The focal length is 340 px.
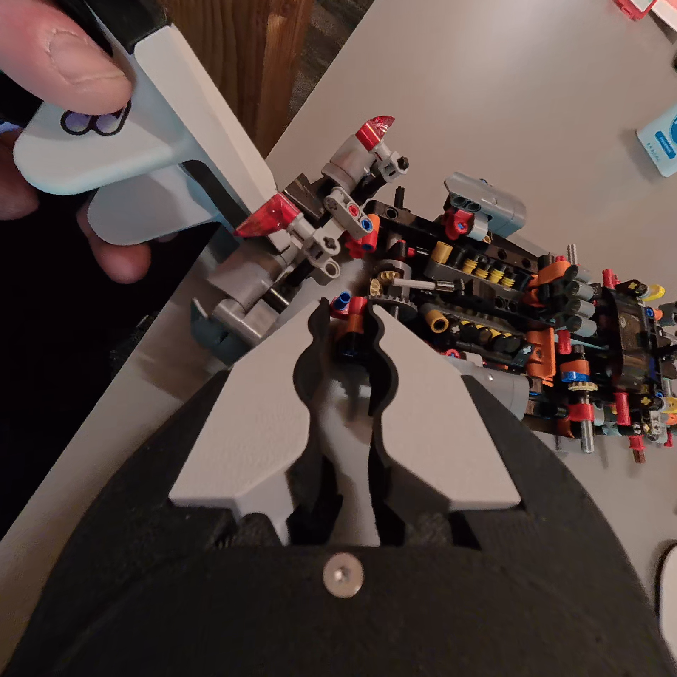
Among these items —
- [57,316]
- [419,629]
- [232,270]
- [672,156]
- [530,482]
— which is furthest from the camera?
[672,156]

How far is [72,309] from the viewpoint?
14.2 centimetres

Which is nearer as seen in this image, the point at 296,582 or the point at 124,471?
the point at 296,582

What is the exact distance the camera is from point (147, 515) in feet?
0.201

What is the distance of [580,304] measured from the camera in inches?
5.91

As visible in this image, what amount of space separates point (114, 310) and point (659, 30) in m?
0.624

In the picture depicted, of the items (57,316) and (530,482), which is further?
(57,316)

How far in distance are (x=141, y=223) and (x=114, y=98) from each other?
0.047 metres

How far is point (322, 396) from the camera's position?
0.517 feet

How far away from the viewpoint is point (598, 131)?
28.6 centimetres

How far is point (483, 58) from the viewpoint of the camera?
10.16 inches

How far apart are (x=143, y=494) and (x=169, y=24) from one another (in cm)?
12.1

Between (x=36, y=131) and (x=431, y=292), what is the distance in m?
0.144

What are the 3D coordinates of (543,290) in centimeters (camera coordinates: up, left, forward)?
(2.2, -9.6, 15.6)

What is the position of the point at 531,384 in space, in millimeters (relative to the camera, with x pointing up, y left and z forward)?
(-22, -92, 160)

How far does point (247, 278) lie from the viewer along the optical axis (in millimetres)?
115

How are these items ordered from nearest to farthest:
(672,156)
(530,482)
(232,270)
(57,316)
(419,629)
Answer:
(419,629)
(530,482)
(232,270)
(57,316)
(672,156)

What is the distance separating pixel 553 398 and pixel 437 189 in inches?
5.44

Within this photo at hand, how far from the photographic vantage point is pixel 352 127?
7.91 inches

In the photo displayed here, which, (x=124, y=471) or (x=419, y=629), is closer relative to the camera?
(x=419, y=629)

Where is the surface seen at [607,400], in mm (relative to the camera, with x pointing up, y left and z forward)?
(-32, -139, 172)

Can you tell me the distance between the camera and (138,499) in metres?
0.064

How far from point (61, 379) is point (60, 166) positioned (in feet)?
0.257
